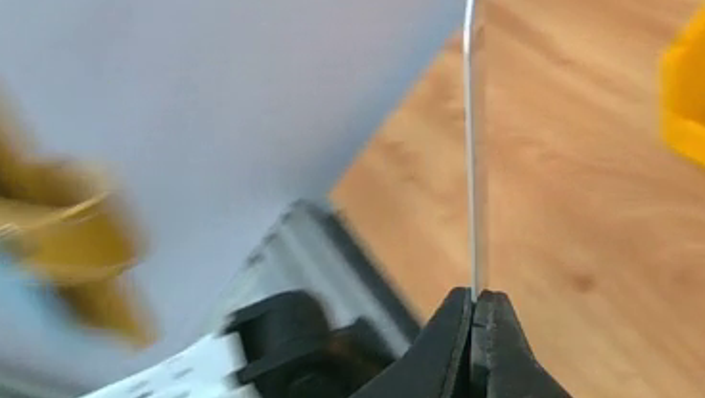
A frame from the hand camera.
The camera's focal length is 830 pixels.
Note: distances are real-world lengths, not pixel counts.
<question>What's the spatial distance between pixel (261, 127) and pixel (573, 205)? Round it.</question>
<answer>36 centimetres</answer>
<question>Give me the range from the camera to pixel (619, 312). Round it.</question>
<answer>55 centimetres</answer>
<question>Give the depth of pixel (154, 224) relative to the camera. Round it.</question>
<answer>87 centimetres</answer>
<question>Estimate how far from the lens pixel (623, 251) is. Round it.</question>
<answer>57 centimetres</answer>
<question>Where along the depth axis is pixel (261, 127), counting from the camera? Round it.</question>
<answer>86 centimetres</answer>
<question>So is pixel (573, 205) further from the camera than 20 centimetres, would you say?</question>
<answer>Yes</answer>
